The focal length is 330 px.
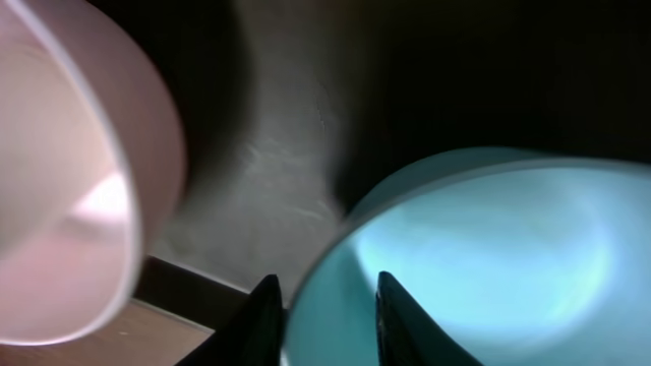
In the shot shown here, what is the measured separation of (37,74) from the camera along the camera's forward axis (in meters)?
0.117

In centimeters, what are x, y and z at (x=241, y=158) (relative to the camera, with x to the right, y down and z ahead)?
(-3.0, -0.9, 12.4)

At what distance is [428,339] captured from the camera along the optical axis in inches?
2.43

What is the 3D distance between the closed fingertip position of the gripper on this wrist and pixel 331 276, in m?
0.016

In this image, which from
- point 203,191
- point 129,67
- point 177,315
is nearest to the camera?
point 129,67

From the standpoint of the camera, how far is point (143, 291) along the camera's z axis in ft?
0.509

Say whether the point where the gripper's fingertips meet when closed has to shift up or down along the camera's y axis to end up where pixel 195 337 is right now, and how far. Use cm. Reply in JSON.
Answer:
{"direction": "down", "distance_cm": 4.5}

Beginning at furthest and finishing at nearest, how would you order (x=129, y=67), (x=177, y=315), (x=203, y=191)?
1. (x=177, y=315)
2. (x=203, y=191)
3. (x=129, y=67)

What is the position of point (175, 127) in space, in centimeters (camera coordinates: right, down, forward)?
(-5.2, -1.9, 11.7)

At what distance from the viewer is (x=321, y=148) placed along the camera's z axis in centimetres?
11.8

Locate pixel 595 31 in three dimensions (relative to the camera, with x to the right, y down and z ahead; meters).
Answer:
(0.077, -0.043, 0.092)

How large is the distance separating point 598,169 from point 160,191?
0.430 ft

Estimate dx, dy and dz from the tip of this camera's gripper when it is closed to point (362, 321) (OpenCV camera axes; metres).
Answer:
(0.014, 0.015, 0.022)

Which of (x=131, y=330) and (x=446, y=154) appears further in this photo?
(x=131, y=330)

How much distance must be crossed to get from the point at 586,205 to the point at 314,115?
9.1cm

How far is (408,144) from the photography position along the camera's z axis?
0.368 feet

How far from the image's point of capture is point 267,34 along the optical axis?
10.5 centimetres

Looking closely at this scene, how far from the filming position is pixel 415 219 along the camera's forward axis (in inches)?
4.43

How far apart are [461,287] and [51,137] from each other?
0.167m

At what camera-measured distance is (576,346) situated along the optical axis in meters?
0.115

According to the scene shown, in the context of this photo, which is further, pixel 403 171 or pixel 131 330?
pixel 131 330

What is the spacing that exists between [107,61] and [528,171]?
124mm

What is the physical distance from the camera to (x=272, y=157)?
122 mm

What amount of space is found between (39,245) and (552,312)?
0.653 ft

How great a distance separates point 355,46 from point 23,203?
0.144 metres

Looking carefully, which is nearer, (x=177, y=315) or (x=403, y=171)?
(x=403, y=171)

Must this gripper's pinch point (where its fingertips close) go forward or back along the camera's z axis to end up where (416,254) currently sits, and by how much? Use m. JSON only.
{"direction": "forward", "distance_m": 0.024}
